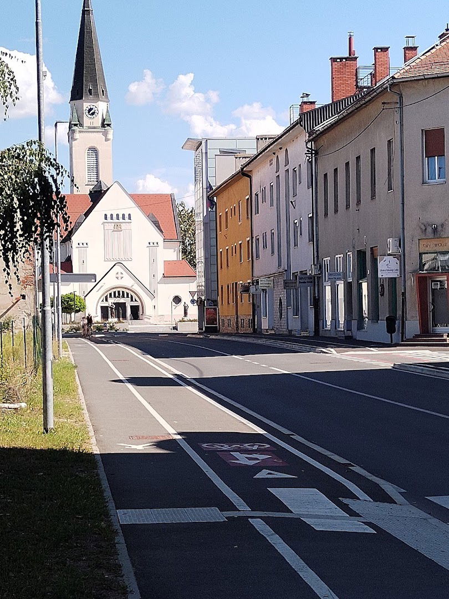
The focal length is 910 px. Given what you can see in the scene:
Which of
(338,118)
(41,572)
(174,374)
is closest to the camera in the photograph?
(41,572)

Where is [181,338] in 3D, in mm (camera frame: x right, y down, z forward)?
(-2995, 2686, 63781)

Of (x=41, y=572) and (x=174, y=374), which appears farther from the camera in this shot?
(x=174, y=374)

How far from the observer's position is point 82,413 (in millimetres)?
15945

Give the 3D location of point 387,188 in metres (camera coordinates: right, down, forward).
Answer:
(6.98, -4.73, 39.09)

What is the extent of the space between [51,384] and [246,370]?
1339cm

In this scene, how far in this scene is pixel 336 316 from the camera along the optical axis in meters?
46.3

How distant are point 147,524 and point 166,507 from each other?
75cm

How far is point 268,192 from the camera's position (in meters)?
62.7

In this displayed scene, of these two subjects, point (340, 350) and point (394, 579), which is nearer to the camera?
point (394, 579)

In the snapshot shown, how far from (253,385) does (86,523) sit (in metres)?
14.5

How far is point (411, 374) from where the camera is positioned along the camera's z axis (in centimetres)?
2402

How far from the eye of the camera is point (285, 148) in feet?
189

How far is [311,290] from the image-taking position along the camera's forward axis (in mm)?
50219

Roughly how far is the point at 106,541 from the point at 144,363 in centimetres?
2520

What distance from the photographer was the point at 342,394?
19.1 metres

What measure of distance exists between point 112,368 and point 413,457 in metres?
19.4

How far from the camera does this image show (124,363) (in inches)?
1284

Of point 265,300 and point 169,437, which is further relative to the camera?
point 265,300

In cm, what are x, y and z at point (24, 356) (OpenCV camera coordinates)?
(-463, 133, 2120)

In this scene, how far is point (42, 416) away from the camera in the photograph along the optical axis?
48.8ft

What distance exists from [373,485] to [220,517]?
234 centimetres

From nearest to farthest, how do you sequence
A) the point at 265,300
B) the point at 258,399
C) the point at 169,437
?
the point at 169,437, the point at 258,399, the point at 265,300
